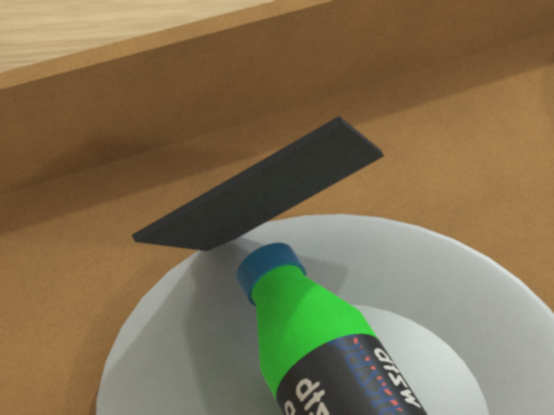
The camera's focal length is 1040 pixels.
Q: Quick one: depth of the tile at pixel <265, 189>?
A: 45.2 cm
Q: So which is further, pixel <379, 326> or pixel <519, 54>?
A: Pixel <519, 54>
Q: Which is the more faraway one, pixel <125, 289> or the bottle at pixel <318, 344>?
A: Pixel <125, 289>
Q: Pixel <371, 179>: more than 80 cm from the lens or not? Return a boolean.
A: False
Q: Roughly how far is the tile at pixel <265, 189> from the bottle at pixel <318, 344> in the actual scene?
A: 7.2 cm
Q: Estimate how far from the lens pixel <490, 46> is.
A: 65.1 cm
Q: Judging from the image, how far is pixel <371, 179> from pixel <125, 289>?
A: 15.1 cm
Q: Calculate the distance from pixel <490, 46> to pixel <519, 54>.
A: 1.9 cm
